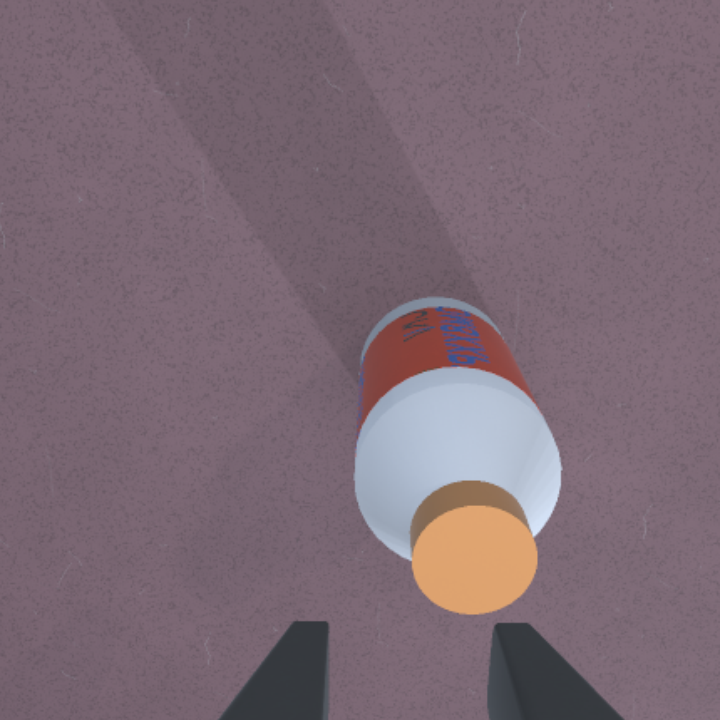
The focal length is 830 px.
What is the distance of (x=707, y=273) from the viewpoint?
315 millimetres

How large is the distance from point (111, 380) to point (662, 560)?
0.800 ft

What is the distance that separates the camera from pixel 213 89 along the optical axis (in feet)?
0.976

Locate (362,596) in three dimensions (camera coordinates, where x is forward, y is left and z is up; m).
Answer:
(0.363, -0.001, -0.104)

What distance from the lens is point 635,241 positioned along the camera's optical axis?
0.312m

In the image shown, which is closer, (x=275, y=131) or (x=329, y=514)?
(x=275, y=131)

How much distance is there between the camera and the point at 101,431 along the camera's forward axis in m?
0.340

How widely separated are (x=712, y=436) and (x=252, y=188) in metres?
0.208

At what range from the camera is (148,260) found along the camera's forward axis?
317 millimetres

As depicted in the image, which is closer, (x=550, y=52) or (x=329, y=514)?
(x=550, y=52)

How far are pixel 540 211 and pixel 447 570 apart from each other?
16.0 cm

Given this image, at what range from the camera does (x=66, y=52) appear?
11.59 inches

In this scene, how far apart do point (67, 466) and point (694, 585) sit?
273 mm

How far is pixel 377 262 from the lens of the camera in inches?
12.44

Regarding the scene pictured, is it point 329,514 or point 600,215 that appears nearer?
point 600,215

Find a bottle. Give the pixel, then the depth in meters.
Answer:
(452, 454), 0.213 meters

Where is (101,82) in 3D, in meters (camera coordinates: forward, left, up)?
(0.297, 0.092, 0.098)

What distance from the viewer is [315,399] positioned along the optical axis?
33.4 centimetres
